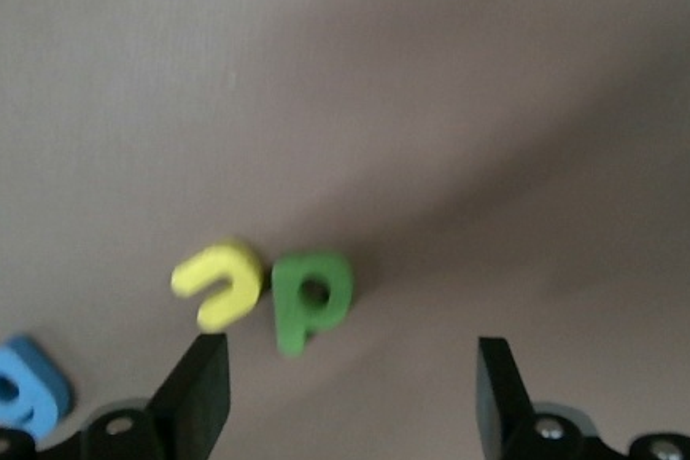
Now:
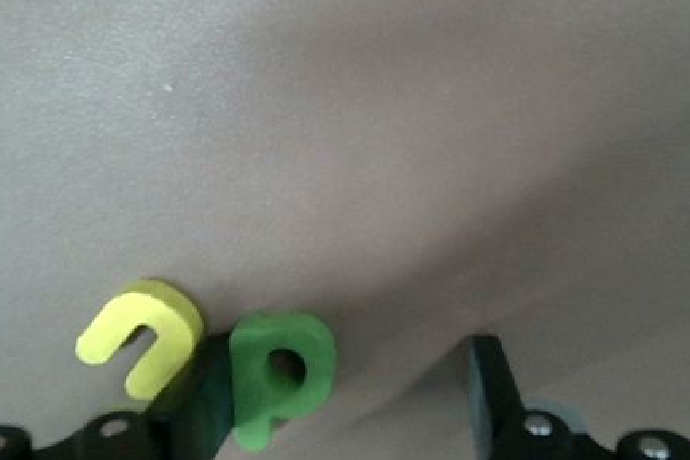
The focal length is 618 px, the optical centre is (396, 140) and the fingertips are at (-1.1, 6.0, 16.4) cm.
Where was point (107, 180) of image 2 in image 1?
[187, 152]
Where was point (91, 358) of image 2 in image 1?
[182, 293]
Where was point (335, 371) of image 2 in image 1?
[352, 294]
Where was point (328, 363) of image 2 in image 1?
[347, 289]
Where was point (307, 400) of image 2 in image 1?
[331, 316]
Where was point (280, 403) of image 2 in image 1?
[311, 319]
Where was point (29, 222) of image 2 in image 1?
[130, 188]
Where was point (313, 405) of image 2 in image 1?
[337, 319]
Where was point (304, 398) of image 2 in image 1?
[329, 314]
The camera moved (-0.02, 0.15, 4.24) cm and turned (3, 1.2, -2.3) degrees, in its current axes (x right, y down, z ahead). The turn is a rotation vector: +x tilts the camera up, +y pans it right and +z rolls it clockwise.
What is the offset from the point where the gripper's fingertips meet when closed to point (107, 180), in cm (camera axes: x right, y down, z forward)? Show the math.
Match in image 1: (187, 152)
Lens distortion: small
Corrected for the turn = (187, 152) rotated by (-3, -1.2, 2.3) degrees = (171, 176)
Parallax in x = 171 - 107 = 64 px
Pixels from centre = 171 - 396 = -225 px
Depth = (focal length × move right - pixels from centre × move ahead) / parallax = (618 × (-0.02) - (-225) × 4.24) / 64 = (-12.36 - (-954)) / 64 = 941.64 / 64 = 14.7 cm
Right of the camera = (x - centre x) × depth / focal length = (107 - 396) × 14.7 / 618 = -6.9 cm
Down from the camera = (y - centre y) × depth / focal length = (180 - 140) × 14.7 / 618 = 1.0 cm
Offset = (right, down, depth) - fingertips = (-6.9, 1.0, 14.7) - (-1.1, 6.0, 16.4) = (-5.8, -5.0, -1.7) cm
Between the fingers? no
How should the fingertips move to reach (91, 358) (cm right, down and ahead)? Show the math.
Match in image 1: (182, 293)
Lens distortion: small
Corrected for the turn = (182, 293) rotated by (-3, -1.2, 2.3) degrees = (157, 320)
Parallax in x = 157 - 91 = 66 px
Pixels from centre = 157 - 396 = -239 px
Depth = (focal length × move right - pixels from centre × move ahead) / parallax = (618 × (-0.02) - (-239) × 4.24) / 66 = (-12.36 - (-1013.36)) / 66 = 1001 / 66 = 15.2 cm
Right of the camera ≈ -7.7 cm
Down from the camera ≈ 5.4 cm
Offset = (right, down, depth) - fingertips = (-7.7, 5.4, 15.2) - (-1.1, 6.0, 16.4) = (-6.6, -0.6, -1.2) cm
Between the fingers? no
